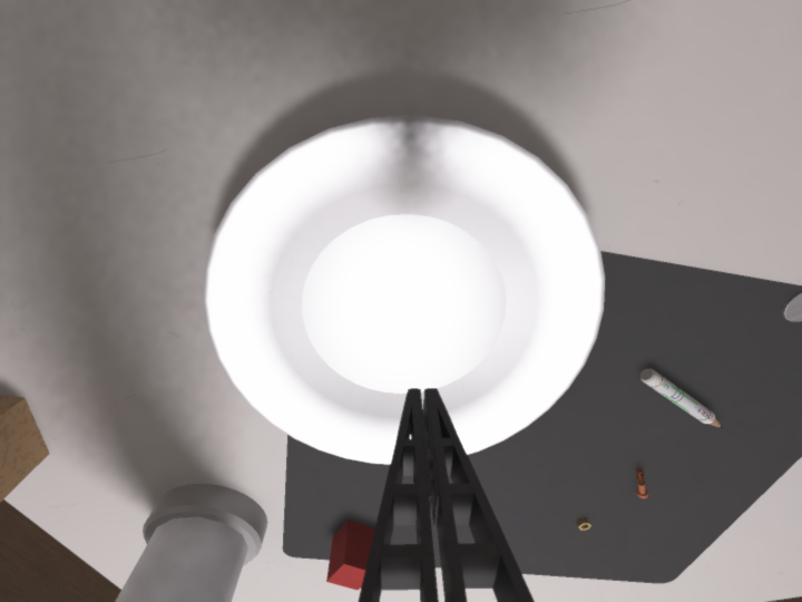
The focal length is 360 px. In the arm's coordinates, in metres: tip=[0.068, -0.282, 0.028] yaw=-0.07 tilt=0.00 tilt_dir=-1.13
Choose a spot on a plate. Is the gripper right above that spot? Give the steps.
Plate: pixel (402, 284)
Spot straight below the gripper: (410, 289)
Gap right in the image ~ -0.004 m
Gap up in the image ~ 0.004 m
Image right, in the arm's axes = (cos(yaw), sin(yaw)) = (cos(-0.07), sin(-0.07)) = (0.998, -0.070)
Image up, in the arm's axes = (-sin(yaw), cos(yaw)) = (0.070, 0.998)
Move = gap right * image right + gap up * image up = -0.004 * (0.998, -0.070) + 0.004 * (0.070, 0.998) = (-0.004, 0.004) m
Goal = tip + move = (0.068, -0.282) + (-0.004, 0.004) = (0.064, -0.278) m
Length of the move = sqrt((-0.004)**2 + 0.004**2) = 0.006 m
Lined up (within 0.02 m)? 0.006 < 0.02, so yes
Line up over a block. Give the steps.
Block: pixel (350, 555)
Spot straight below the gripper: (410, 289)
Gap right in the image ~ -0.043 m
Gap up in the image ~ -0.222 m
Image right, in the arm's axes = (cos(yaw), sin(yaw)) = (cos(-0.07), sin(-0.07)) = (0.998, -0.070)
Image up, in the arm's axes = (-sin(yaw), cos(yaw)) = (0.070, 0.998)
Move = gap right * image right + gap up * image up = -0.043 * (0.998, -0.070) + (-0.222) * (0.070, 0.998) = (-0.058, -0.219) m
Goal = tip + move = (0.068, -0.282) + (-0.058, -0.219) = (0.010, -0.501) m
Length of the move = sqrt((-0.058)**2 + (-0.219)**2) = 0.227 m
Lined up before the move (within 0.02 m)? 0.227 >= 0.02, so no
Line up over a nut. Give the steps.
Nut: pixel (583, 523)
Spot straight below the gripper: (410, 289)
Gap right in the image ~ 0.153 m
Gap up in the image ~ -0.221 m
Image right, in the arm's axes = (cos(yaw), sin(yaw)) = (cos(-0.07), sin(-0.07)) = (0.998, -0.070)
Image up, in the arm's axes = (-sin(yaw), cos(yaw)) = (0.070, 0.998)
Move = gap right * image right + gap up * image up = 0.153 * (0.998, -0.070) + (-0.221) * (0.070, 0.998) = (0.137, -0.231) m
Goal = tip + move = (0.068, -0.282) + (0.137, -0.231) = (0.205, -0.513) m
Length of the move = sqrt(0.137**2 + (-0.231)**2) = 0.269 m
Lined up before the move (within 0.02 m)? 0.269 >= 0.02, so no
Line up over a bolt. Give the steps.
Bolt: pixel (641, 484)
Spot straight below the gripper: (410, 289)
Gap right in the image ~ 0.185 m
Gap up in the image ~ -0.168 m
Image right, in the arm's axes = (cos(yaw), sin(yaw)) = (cos(-0.07), sin(-0.07)) = (0.998, -0.070)
Image up, in the arm's axes = (-sin(yaw), cos(yaw)) = (0.070, 0.998)
Move = gap right * image right + gap up * image up = 0.185 * (0.998, -0.070) + (-0.168) * (0.070, 0.998) = (0.173, -0.181) m
Goal = tip + move = (0.068, -0.282) + (0.173, -0.181) = (0.241, -0.463) m
Length of the move = sqrt(0.173**2 + (-0.181)**2) = 0.250 m
Lined up before the move (within 0.02 m)? 0.250 >= 0.02, so no
